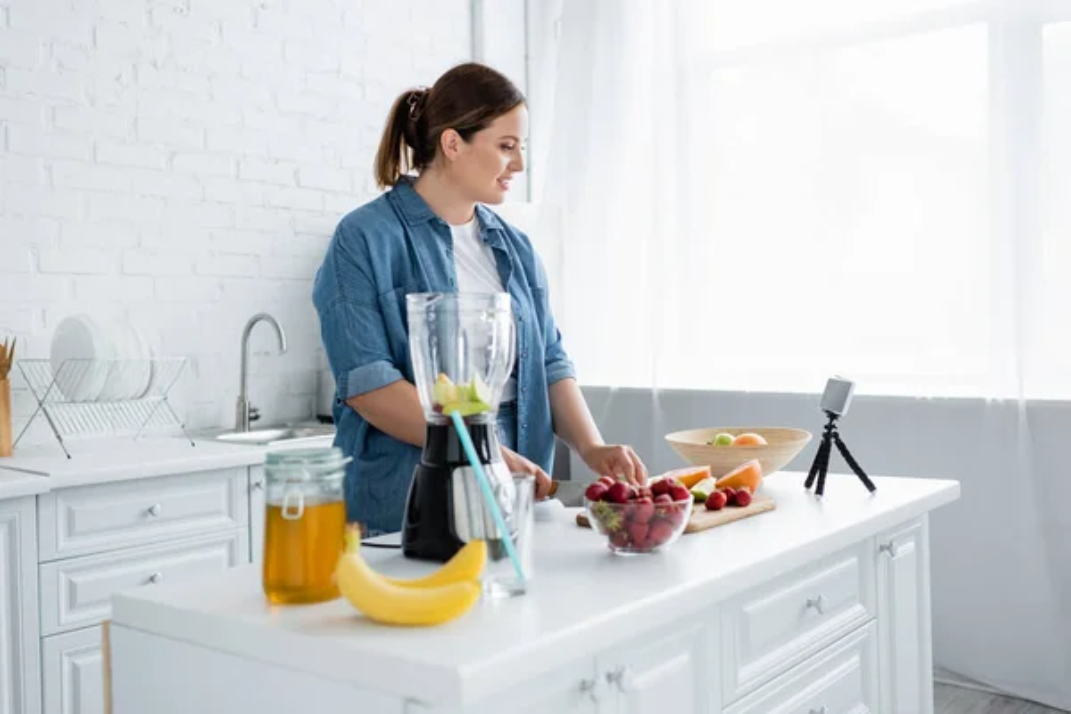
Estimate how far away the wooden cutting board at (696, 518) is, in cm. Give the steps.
Endpoints: (577, 526), (775, 507)
Real span ≈ 33.8 cm
Span in the image = √((775 - 577)² + (526 - 507)²) = 199 px
Focal length ≈ 1090 px
Depth = focal length × real span / span in the image = 1090 × 33.8 / 199 = 185.1 cm
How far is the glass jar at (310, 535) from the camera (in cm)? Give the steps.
Endpoints: (307, 448), (303, 603)
Real span ≈ 18.6 cm
Span in the image = √((307 - 303)² + (603 - 448)²) = 155 px
Depth = focal length × real span / span in the image = 1090 × 18.6 / 155 = 130.8 cm
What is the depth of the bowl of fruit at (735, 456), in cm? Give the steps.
Endpoints: (664, 437), (811, 437)
Real span ≈ 30.0 cm
Span in the image = 811 - 664 = 147 px
Depth = focal length × real span / span in the image = 1090 × 30.0 / 147 = 222.4 cm
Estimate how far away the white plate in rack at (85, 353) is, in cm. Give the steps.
Endpoints: (81, 314), (81, 402)
Real span ≈ 24.7 cm
Span in the image = 402 - 314 = 88 px
Depth = focal length × real span / span in the image = 1090 × 24.7 / 88 = 305.9 cm
